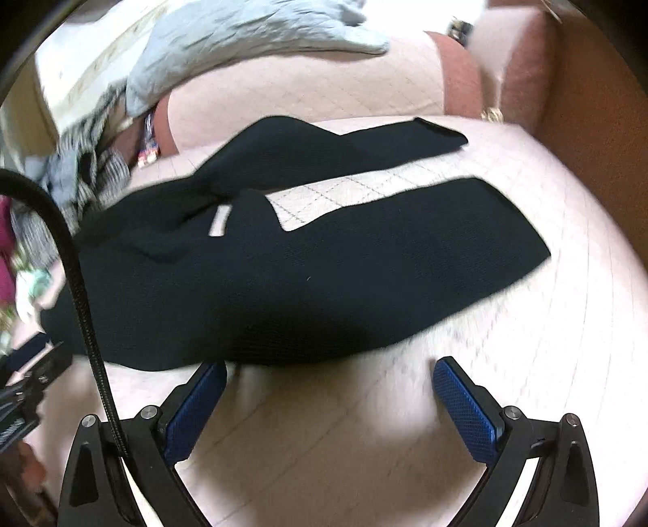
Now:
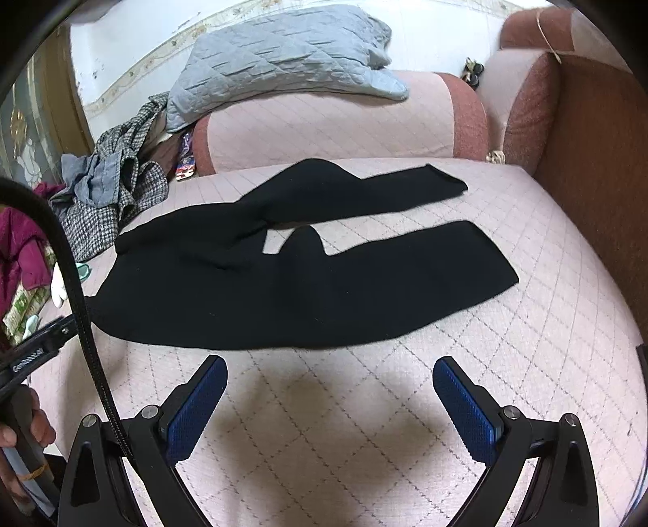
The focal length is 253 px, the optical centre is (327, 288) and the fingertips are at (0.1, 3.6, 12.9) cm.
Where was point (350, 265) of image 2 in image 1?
[319, 240]
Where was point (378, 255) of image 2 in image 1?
[356, 224]
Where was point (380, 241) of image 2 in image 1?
[360, 205]
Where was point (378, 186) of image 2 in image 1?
[357, 141]
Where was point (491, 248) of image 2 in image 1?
[511, 210]
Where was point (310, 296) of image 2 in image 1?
[258, 289]
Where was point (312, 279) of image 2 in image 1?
[262, 264]
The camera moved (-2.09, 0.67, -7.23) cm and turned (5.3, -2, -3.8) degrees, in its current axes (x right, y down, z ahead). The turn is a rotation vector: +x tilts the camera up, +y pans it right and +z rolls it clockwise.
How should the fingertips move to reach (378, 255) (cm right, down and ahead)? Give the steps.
Same point in image 1: (356, 224)
Lens distortion: small
Corrected for the turn = (356, 224) rotated by (-5.3, 2, 3.8) degrees = (368, 250)
Parallax in x = 368 - 378 = -10 px
Pixels from centre = 368 - 327 = 41 px
Depth = (focal length * move right - pixels from centre * move ahead) / parallax = (253 * (-2.09) - 41 * (-7.23)) / (-10) = (-528.77 - (-296.43)) / (-10) = -232.34 / (-10) = 23.2 cm
Right of the camera = (x - centre x) * depth / focal length = (378 - 327) * 23.2 / 253 = 4.7 cm
Down from the camera = (y - centre y) * depth / focal length = (255 - 288) * 23.2 / 253 = -3.0 cm
From the fingertips = (right, down, depth) - fingertips = (4.7, -3.0, 23.2) - (0.1, 3.6, 12.9) = (4.6, -6.6, 10.3) cm
Between the fingers? no
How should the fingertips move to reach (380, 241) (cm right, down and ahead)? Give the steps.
Same point in image 1: (360, 205)
Lens distortion: small
Corrected for the turn = (360, 205) rotated by (-5.3, 2, 3.8) degrees = (373, 232)
Parallax in y = 232 - 241 = -9 px, too small to triangulate
Depth by eye ~ 25.8 cm
Right of the camera ~ 5.6 cm
Down from the camera ~ -4.9 cm
From the fingertips = (right, down, depth) - fingertips = (5.6, -4.9, 25.8) - (0.1, 3.6, 12.9) = (5.5, -8.5, 12.9) cm
Between the fingers? no
